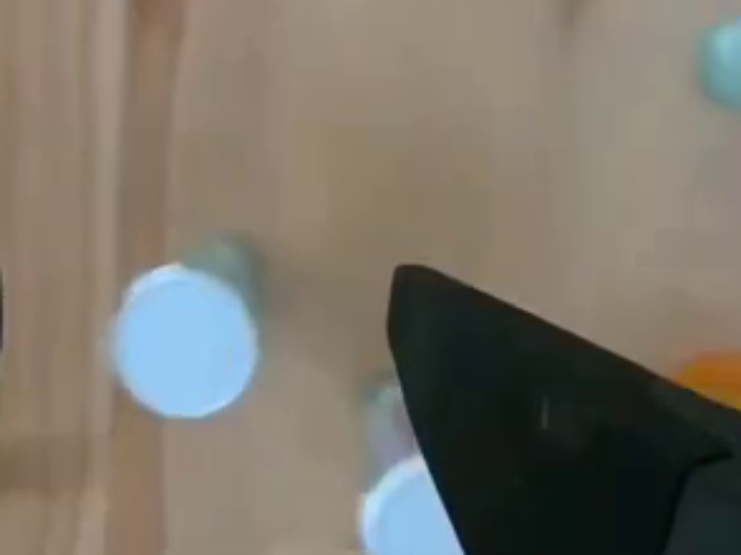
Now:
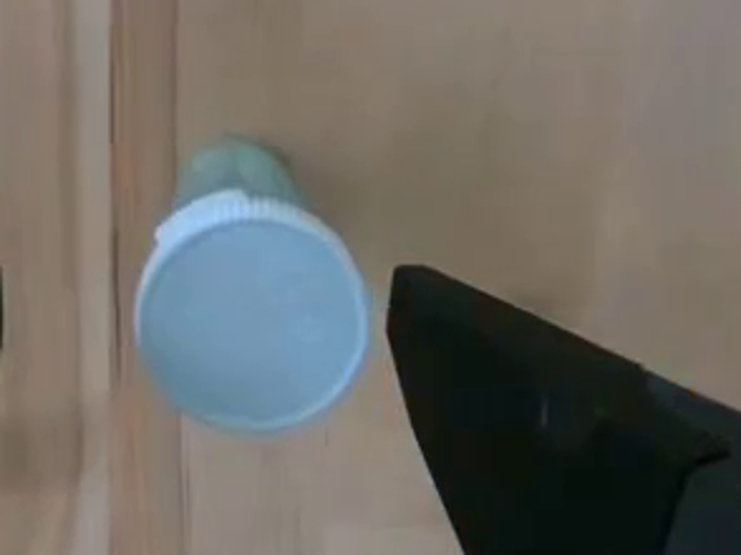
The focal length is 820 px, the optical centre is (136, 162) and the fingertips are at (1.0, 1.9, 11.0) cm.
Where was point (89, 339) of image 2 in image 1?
[97, 383]
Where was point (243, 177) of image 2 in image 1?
[210, 262]
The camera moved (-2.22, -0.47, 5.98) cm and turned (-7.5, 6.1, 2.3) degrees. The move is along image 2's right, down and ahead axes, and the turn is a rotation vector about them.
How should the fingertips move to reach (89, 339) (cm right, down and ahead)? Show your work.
In image 1: (97, 383)
Lens distortion: small
With the camera's turn undone = (97, 383) rotated by (7.5, -6.1, -2.3) degrees = (17, 276)
Disparity in x = 17 - 89 = -72 px
Pixels from centre = 17 - 136 = -119 px
Depth = (focal length * move right - pixels from centre * move ahead) / disparity = (820 * (-2.22) - (-119) * 5.98) / (-72) = (-1820.4 - (-711.62)) / (-72) = -1108.78 / (-72) = 15.4 cm
Right of the camera = (x - centre x) * depth / focal length = (89 - 136) * 15.4 / 820 = -0.9 cm
Down from the camera = (y - centre y) * depth / focal length = (339 - 162) * 15.4 / 820 = 3.3 cm
Offset = (right, down, depth) - fingertips = (-0.9, 3.3, 15.4) - (1.0, 1.9, 11.0) = (-1.9, 1.4, 4.4) cm
Between the fingers? no
